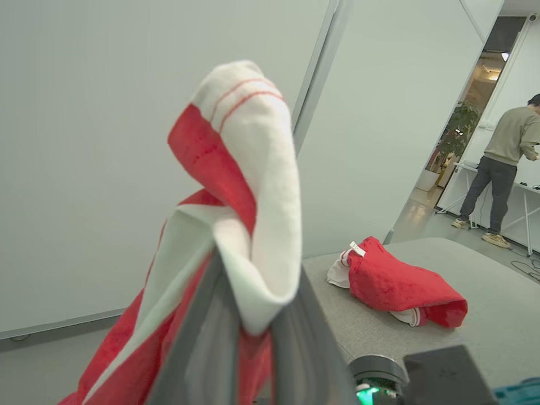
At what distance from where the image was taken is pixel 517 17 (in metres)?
3.10

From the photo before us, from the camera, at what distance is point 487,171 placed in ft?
10.12

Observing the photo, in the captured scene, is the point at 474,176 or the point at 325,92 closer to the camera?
the point at 325,92

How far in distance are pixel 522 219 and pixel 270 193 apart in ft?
13.82

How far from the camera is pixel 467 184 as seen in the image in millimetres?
3517

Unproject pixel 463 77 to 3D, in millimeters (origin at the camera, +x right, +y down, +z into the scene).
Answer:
(865, -561, 1256)

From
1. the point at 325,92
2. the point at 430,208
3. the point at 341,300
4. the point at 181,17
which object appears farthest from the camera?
the point at 430,208

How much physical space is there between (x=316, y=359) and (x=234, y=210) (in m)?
0.04

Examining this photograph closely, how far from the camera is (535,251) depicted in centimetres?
313.1

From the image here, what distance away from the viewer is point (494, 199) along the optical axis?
3.08 metres

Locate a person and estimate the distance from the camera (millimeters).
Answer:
(504, 162), 2910 millimeters

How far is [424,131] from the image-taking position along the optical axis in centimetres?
126.3

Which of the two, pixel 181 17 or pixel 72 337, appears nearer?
pixel 181 17

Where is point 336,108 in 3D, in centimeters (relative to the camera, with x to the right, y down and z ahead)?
(19.7, -28.0, 82.7)

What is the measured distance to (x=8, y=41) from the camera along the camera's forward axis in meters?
0.32

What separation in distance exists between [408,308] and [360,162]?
671 mm

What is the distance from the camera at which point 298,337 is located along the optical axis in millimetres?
60

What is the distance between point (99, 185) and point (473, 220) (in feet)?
13.31
